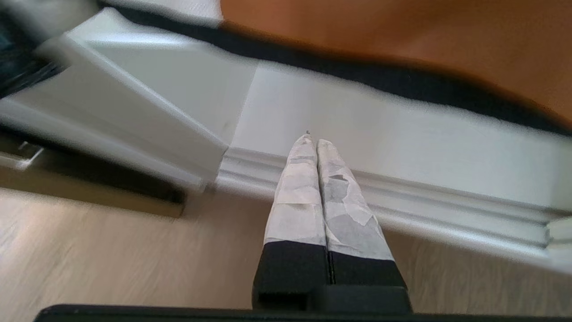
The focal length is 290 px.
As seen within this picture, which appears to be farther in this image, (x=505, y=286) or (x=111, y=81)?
(x=505, y=286)

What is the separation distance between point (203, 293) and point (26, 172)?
50.1 cm

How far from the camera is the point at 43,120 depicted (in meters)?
0.35

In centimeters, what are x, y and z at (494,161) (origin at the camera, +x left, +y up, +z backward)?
(-43.1, 0.3, -59.0)

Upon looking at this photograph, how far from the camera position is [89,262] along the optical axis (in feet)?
3.00

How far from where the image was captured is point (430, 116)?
0.65 meters

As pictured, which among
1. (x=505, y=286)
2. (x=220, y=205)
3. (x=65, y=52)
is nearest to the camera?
(x=65, y=52)

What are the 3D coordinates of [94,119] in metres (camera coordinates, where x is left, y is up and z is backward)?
(0.279, 0.063, -0.413)

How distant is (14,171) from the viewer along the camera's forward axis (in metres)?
0.46

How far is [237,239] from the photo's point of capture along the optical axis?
0.80 m

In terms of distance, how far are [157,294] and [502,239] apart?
865mm

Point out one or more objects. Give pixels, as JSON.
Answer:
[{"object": "rust-orange panel", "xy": [402, 36]}]

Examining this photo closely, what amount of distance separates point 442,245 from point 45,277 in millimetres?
1200

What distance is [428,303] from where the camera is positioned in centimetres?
62.5

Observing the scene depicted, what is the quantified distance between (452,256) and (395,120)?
0.32 meters

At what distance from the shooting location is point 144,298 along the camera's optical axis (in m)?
0.82

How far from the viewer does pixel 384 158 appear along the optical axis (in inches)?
26.02

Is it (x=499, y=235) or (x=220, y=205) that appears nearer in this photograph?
(x=499, y=235)
